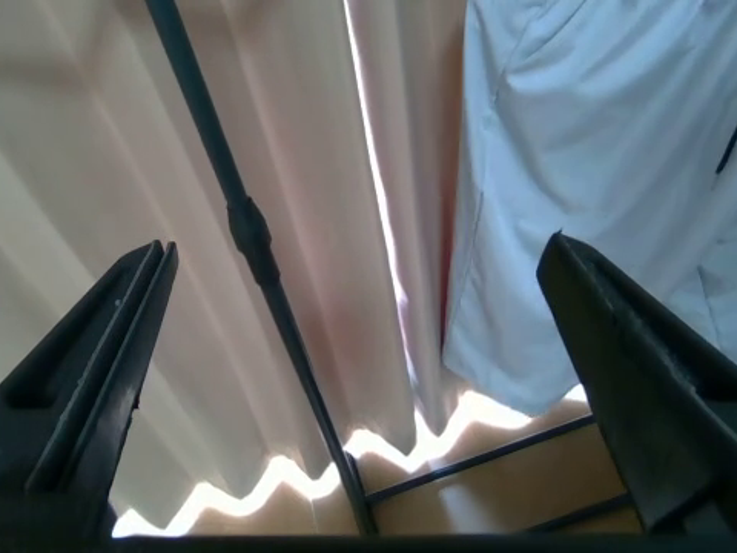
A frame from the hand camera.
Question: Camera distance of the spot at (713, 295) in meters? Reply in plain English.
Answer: Estimated at 0.599 m.

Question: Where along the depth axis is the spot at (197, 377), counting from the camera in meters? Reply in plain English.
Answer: Estimated at 0.809 m.

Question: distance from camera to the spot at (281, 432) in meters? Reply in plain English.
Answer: It's roughly 1.025 m from the lens.

